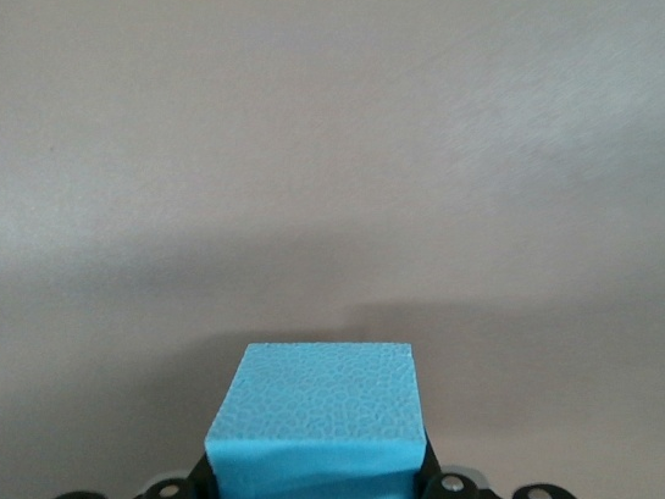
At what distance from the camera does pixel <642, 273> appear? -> Looks like 21.6 centimeters.
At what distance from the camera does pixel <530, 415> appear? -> Looks like 22.9 centimeters.
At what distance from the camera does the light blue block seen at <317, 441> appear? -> Looks like 11.5 centimeters.
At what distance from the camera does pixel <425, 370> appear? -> Looks like 23.1 centimeters.
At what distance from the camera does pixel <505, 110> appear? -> Looks like 21.4 centimeters.
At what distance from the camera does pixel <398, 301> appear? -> Looks like 22.8 centimeters.
